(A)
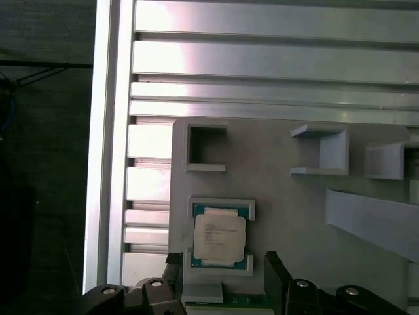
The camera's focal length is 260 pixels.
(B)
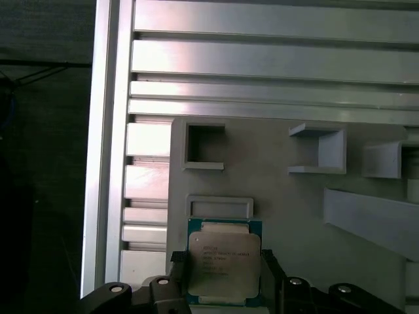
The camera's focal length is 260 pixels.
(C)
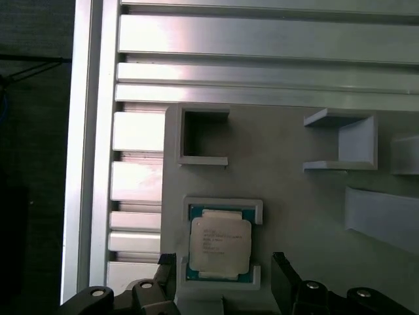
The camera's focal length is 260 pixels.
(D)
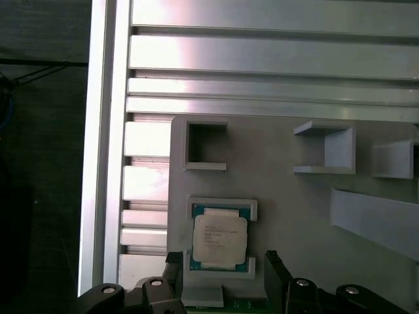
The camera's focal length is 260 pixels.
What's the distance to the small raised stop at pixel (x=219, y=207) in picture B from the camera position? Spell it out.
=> two hundred twenty-five millimetres
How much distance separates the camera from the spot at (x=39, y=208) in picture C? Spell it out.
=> one thousand fifty-two millimetres
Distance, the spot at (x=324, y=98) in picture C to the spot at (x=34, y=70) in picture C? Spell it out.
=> one thousand one hundred twenty-one millimetres
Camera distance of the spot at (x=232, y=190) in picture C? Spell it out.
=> two hundred millimetres
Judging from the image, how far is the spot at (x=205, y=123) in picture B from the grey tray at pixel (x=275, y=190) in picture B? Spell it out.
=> ninety-one millimetres
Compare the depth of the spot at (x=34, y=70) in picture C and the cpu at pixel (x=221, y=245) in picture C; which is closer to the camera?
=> the cpu at pixel (x=221, y=245) in picture C
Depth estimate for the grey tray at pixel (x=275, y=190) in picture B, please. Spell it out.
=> two hundred thirty-six millimetres
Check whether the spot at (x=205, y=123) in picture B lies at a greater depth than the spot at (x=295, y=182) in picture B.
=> no
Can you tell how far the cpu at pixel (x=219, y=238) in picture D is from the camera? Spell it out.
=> two hundred ten millimetres
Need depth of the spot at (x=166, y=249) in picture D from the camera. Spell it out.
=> two hundred thirty-four millimetres
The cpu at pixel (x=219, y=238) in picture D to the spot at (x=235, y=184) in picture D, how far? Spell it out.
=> forty-eight millimetres
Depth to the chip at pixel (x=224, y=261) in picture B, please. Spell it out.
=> one hundred fifty-two millimetres
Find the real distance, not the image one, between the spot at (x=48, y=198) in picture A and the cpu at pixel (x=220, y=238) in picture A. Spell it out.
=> one thousand one hundred twelve millimetres
